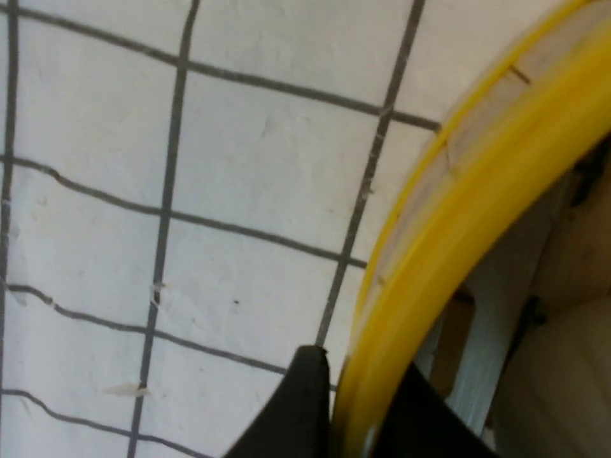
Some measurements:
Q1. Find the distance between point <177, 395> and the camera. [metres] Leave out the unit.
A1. 0.176

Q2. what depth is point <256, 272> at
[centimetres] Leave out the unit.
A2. 15.5

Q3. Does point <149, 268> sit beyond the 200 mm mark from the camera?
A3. No.

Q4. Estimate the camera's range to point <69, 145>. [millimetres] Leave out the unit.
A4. 155

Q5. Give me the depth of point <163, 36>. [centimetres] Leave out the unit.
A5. 13.7

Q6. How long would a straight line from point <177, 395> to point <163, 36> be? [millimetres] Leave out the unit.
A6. 103

